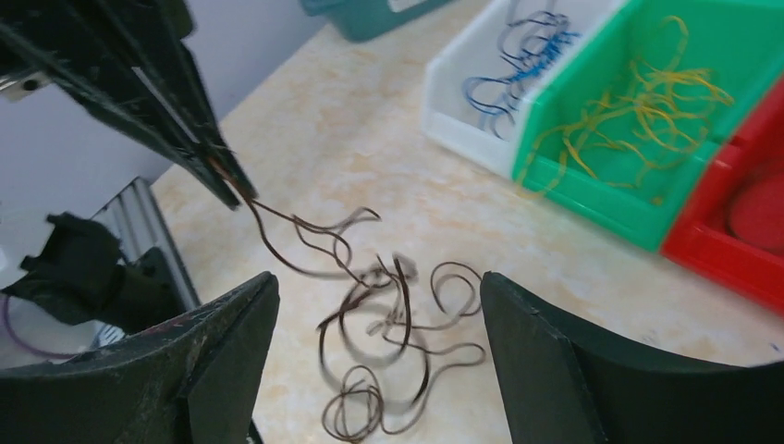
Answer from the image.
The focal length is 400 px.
1. To group a napkin with the red bin at (729, 260), which side of the photo, left or right, should it be placed on?
right
2. Suppose the green bin at (591, 199) and a cup placed at the exact middle of the image trade positions. Which way does the cup travel, right or left?
right
3. Suppose the image is cut down the middle and the two halves trade places. Would the part of the red bin at (729, 260) then sit in the left-hand half?
yes
